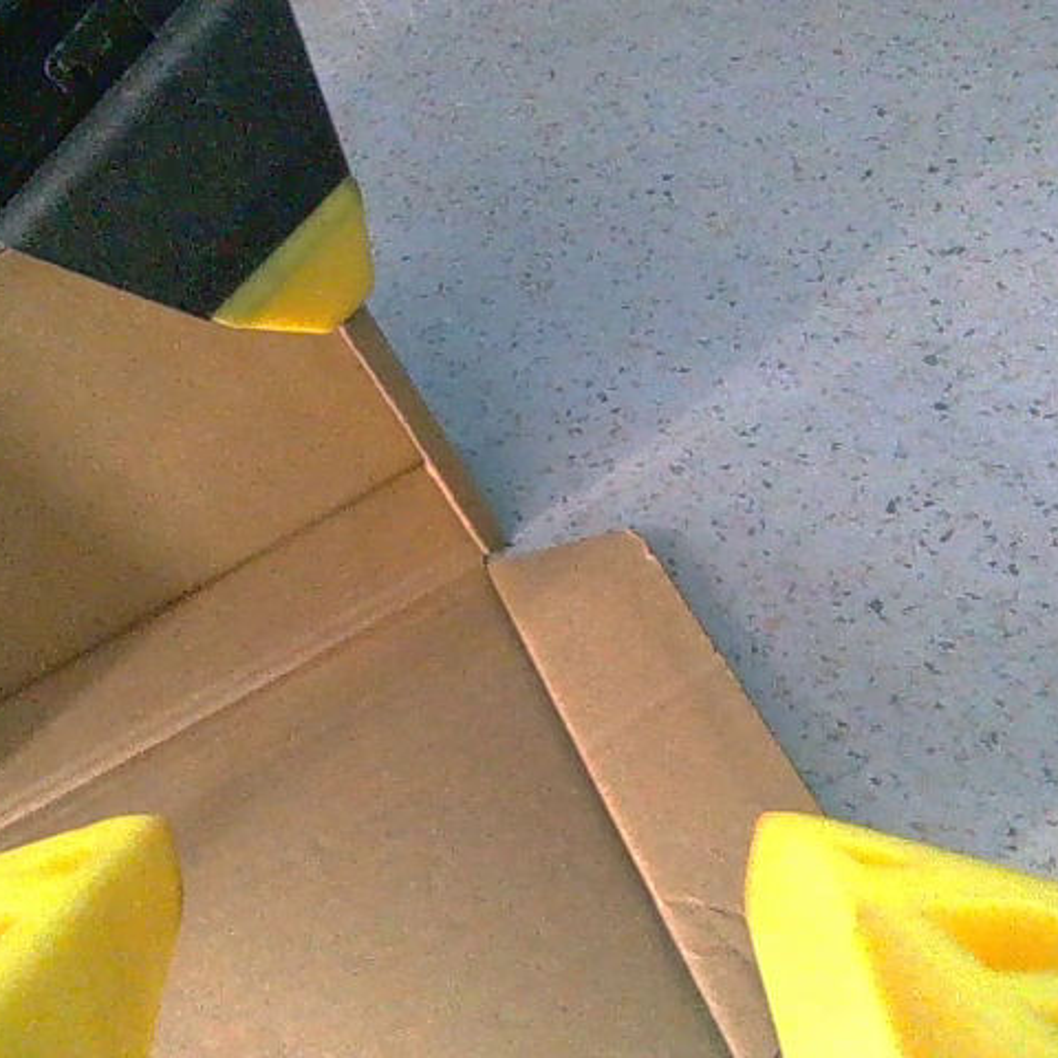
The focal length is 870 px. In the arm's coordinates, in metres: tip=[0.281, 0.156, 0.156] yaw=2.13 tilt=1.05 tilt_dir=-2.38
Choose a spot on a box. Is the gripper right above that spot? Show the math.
Box: pixel (95, 552)
Where the gripper would land: (654, 973)
Error right in the picture ≈ -0.156 m
Error up in the picture ≈ 0.125 m
Picture right, in the arm's axes = (cos(yaw), sin(yaw)) = (cos(2.13), sin(2.13)) = (-0.531, 0.848)
Picture up, in the arm's axes = (-sin(yaw), cos(yaw)) = (-0.848, -0.531)
Move = error right * picture right + error up * picture up = -0.156 * (-0.531, 0.848) + 0.125 * (-0.848, -0.531) = (-0.023, -0.199) m
New position = tip + move = (0.281, 0.156) + (-0.023, -0.199) = (0.258, -0.043) m
Distance to move = sqrt((-0.023)^2 + (-0.199)^2) = 0.200 m
Lined up (within 0.02 m)? 0.200 >= 0.02, so no
